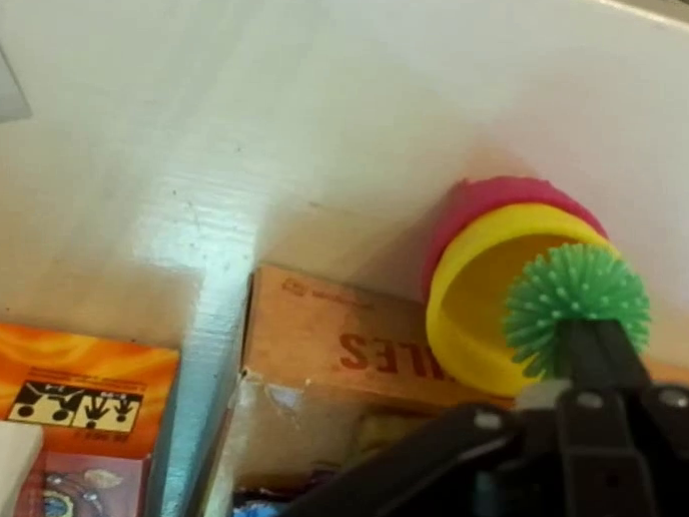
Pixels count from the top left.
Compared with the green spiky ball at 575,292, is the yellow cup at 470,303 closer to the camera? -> No
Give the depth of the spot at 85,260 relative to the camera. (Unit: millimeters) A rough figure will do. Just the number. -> 249
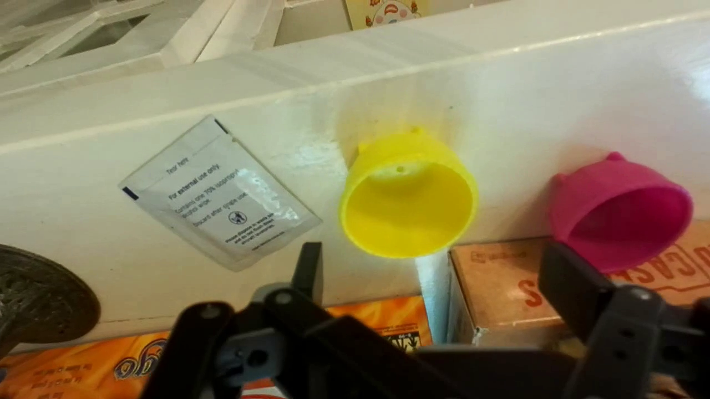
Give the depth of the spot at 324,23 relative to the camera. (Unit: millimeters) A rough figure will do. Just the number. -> 534
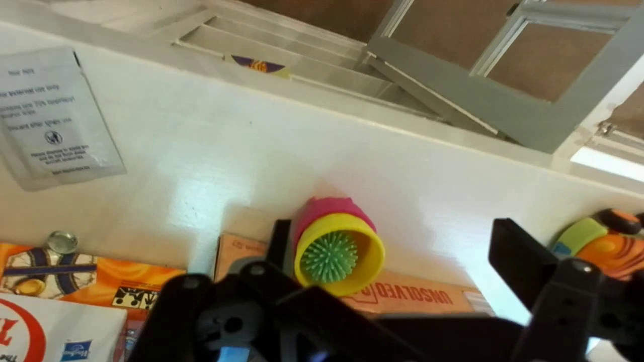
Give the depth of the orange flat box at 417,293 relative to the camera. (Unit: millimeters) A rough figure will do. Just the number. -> 304
